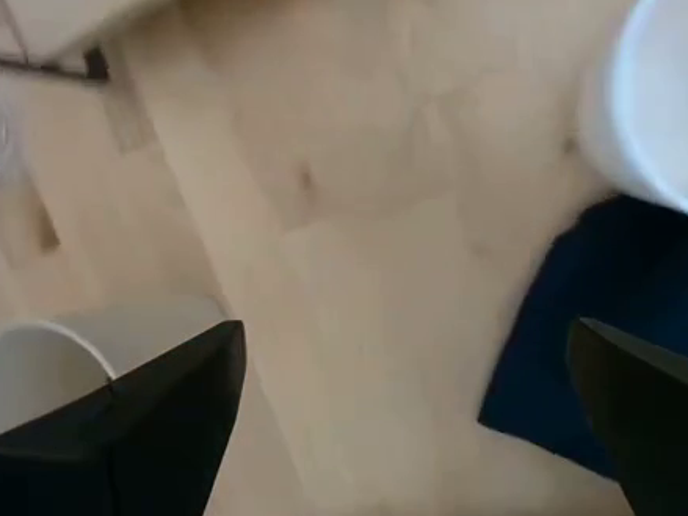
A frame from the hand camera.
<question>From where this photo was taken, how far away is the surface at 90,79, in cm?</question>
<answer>~28.7 centimeters</answer>
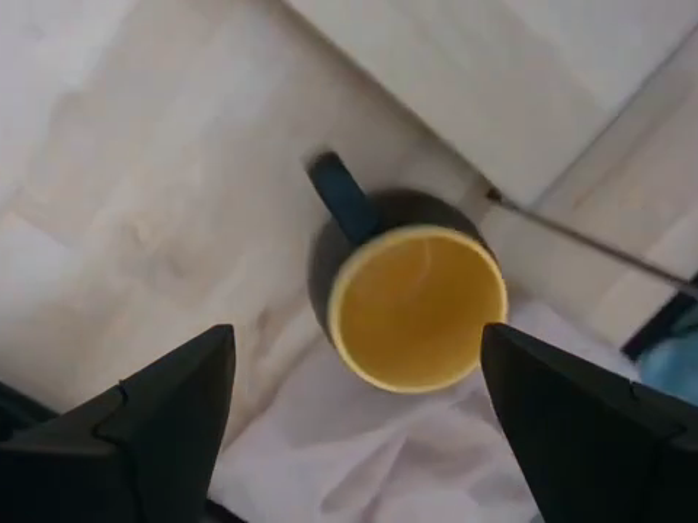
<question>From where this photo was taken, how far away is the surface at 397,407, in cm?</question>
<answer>~30.7 centimeters</answer>
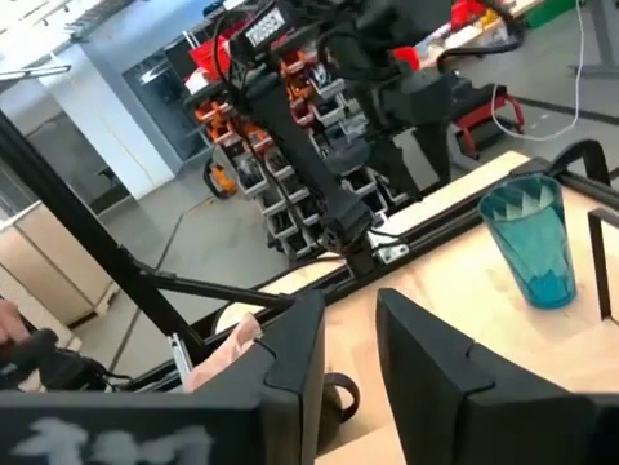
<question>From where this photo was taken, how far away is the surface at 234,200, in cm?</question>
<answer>~445.2 centimeters</answer>
